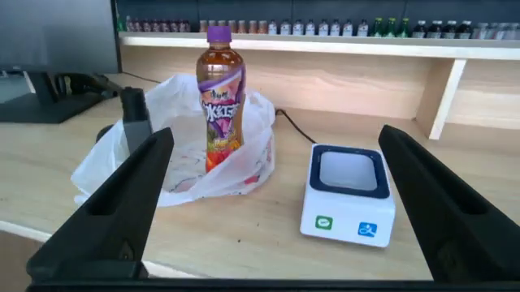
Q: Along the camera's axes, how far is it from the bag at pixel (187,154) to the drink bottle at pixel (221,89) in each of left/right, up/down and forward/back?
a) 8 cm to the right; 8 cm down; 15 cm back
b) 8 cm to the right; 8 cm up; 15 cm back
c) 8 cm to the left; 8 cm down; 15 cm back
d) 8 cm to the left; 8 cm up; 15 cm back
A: b
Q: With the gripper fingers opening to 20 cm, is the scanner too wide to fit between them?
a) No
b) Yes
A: a
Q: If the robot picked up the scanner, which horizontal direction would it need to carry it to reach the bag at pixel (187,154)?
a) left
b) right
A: a
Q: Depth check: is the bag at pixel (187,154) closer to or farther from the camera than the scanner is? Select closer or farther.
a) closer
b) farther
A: b
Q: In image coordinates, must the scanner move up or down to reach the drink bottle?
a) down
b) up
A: b
